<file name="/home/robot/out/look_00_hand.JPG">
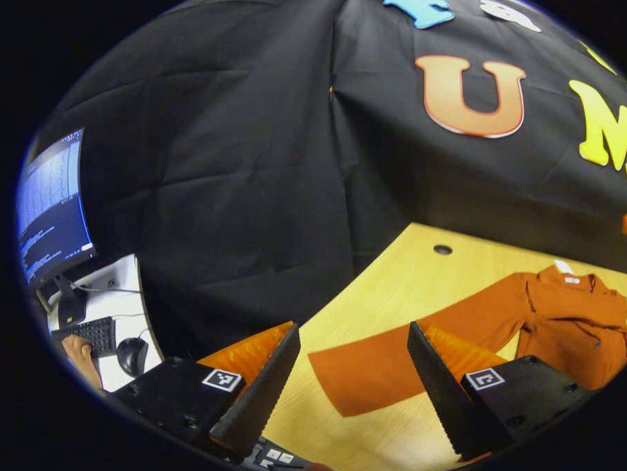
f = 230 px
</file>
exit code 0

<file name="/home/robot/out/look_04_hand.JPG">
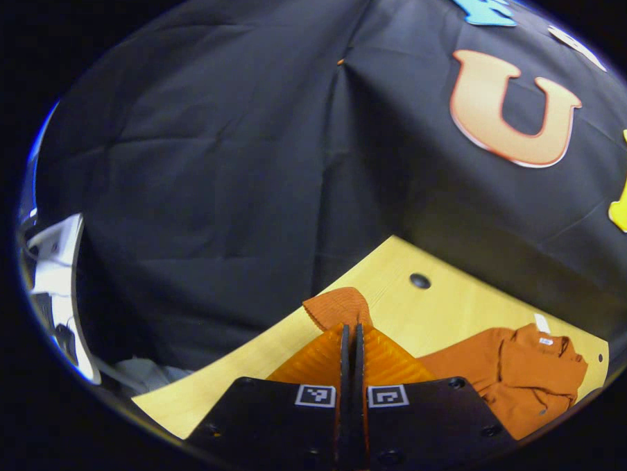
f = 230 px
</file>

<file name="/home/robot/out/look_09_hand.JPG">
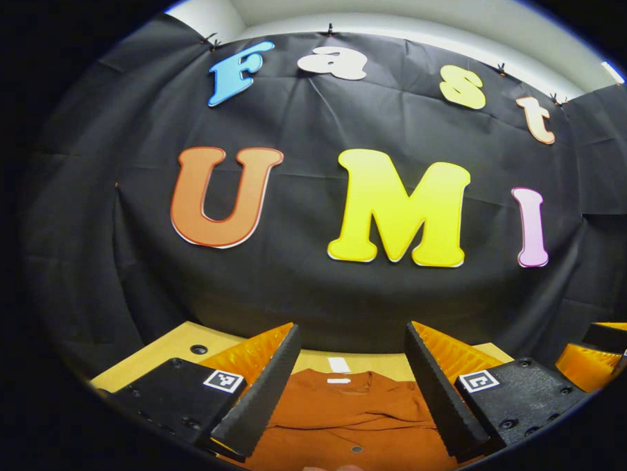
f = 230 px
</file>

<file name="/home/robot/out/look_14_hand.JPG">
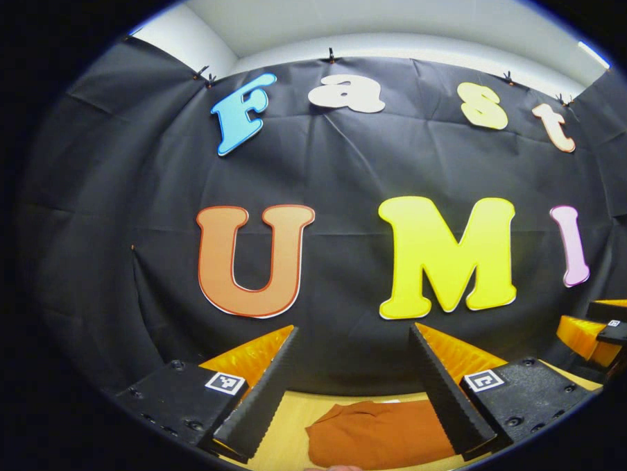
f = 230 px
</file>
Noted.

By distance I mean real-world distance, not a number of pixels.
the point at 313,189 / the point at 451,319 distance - 47 cm.
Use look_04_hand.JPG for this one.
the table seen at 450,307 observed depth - 37 cm.
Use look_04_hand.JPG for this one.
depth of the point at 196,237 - 53 cm.
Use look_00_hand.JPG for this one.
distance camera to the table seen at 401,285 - 41 cm.
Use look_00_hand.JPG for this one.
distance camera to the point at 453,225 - 58 cm.
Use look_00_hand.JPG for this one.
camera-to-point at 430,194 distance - 59 cm.
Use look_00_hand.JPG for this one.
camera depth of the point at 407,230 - 65 cm.
